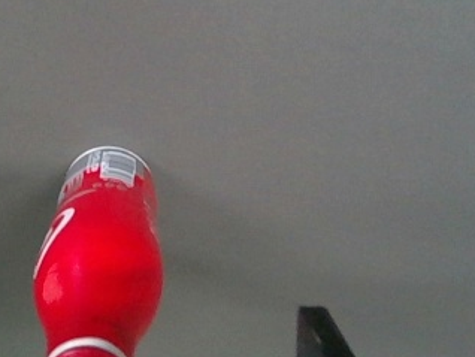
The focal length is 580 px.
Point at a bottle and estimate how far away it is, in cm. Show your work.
Position in the image: (97, 311)
Edge pixels: (36, 306), (159, 306)
Size in the image = 159 - 36 = 123 px
Real size: about 4.3 cm
Distance from the camera = focal length * real size / size in the image = 580 * 4.3 / 123 = 20.3 cm
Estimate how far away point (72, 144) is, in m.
0.32
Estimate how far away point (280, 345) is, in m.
0.36
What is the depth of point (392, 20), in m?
0.32
